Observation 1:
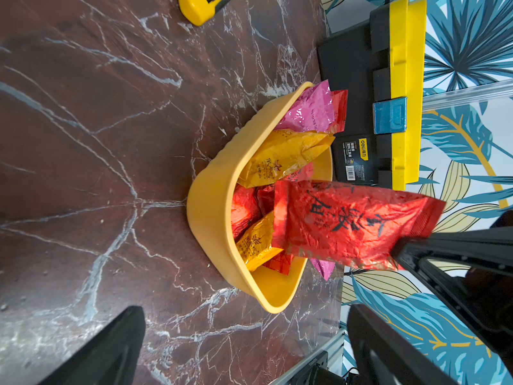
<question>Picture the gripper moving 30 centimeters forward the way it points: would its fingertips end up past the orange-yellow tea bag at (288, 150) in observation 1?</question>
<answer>Yes</answer>
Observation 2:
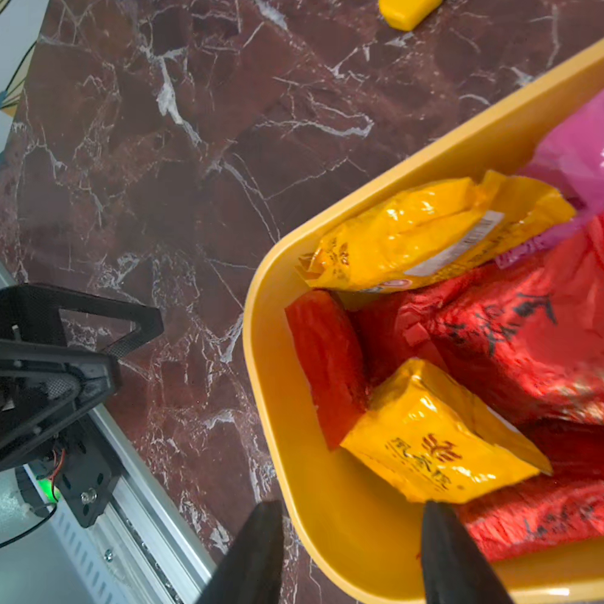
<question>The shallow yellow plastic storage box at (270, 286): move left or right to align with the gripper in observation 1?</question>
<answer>Left</answer>
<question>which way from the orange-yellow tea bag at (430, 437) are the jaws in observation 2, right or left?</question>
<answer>Left</answer>
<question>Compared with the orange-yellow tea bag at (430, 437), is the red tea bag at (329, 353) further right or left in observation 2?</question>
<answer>Left</answer>
